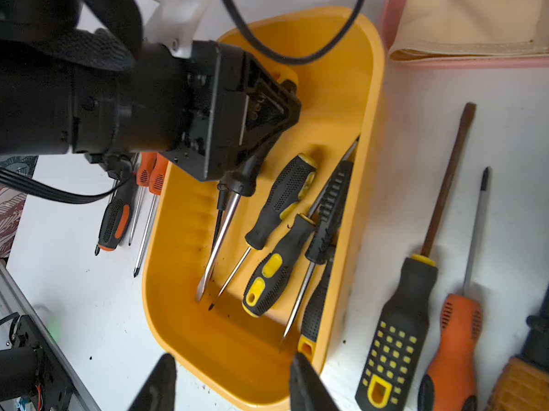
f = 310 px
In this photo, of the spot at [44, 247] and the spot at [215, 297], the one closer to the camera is the spot at [215, 297].
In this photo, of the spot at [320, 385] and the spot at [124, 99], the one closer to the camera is the spot at [320, 385].
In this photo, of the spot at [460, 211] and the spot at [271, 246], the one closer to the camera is the spot at [460, 211].
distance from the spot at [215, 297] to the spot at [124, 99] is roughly 20.4 centimeters
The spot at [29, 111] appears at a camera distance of 9.8 centimeters.
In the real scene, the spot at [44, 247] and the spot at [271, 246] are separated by 44.9 centimeters, point to point.
